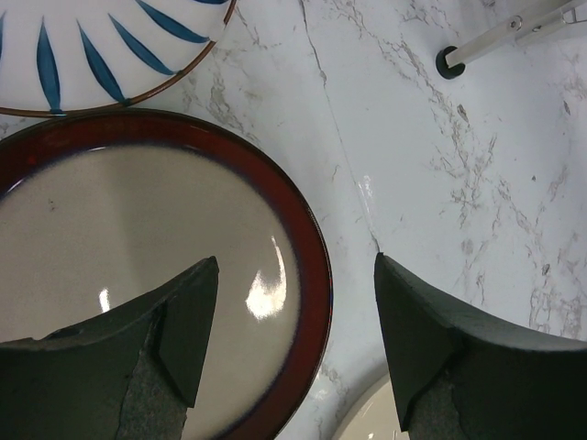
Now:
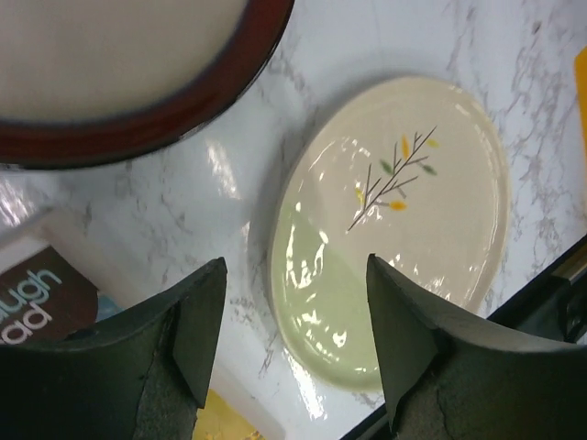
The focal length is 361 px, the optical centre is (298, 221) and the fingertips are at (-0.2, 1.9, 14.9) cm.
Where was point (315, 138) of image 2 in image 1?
[351, 419]
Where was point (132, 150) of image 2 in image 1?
out of view
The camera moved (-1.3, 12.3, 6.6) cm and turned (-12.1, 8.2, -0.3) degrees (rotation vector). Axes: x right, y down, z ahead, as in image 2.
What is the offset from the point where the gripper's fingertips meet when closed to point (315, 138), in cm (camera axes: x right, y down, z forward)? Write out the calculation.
Match in image 1: (351, 419)
Lens distortion: small
With the camera's turn undone = (351, 419) rotated by (12.1, -8.2, 0.3) degrees = (296, 328)
Disparity in y = 328 - 138 = 190 px
Pixels from centre = 328 - 221 = 107 px
Depth = (focal length * move down - pixels from centre * move ahead) / disparity = (361 * 12.3 - 107 * 6.6) / 190 = (4440.3 - 706.2) / 190 = 3734.1 / 190 = 19.7 cm
Right of the camera = (x - centre x) * depth / focal length = (315 - 298) * 19.7 / 361 = 0.9 cm
Down from the camera = (y - centre y) * depth / focal length = (138 - 221) * 19.7 / 361 = -4.5 cm
From the fingertips = (right, down, depth) - fingertips = (0.9, -4.5, 19.7) - (-0.2, 1.9, 14.9) = (1.1, -6.4, 4.8) cm
Between the fingers? no
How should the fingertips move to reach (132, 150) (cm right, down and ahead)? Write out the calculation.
Match in image 1: out of view, so can't triangulate
Depth ≈ 13.6 cm
Right of the camera = (x - centre x) * depth / focal length = (132 - 298) * 13.6 / 361 = -6.3 cm
Down from the camera = (y - centre y) * depth / focal length = (150 - 221) * 13.6 / 361 = -2.7 cm
From the fingertips = (right, down, depth) - fingertips = (-6.3, -2.7, 13.6) - (-0.2, 1.9, 14.9) = (-6.1, -4.6, -1.3) cm
Between the fingers? no
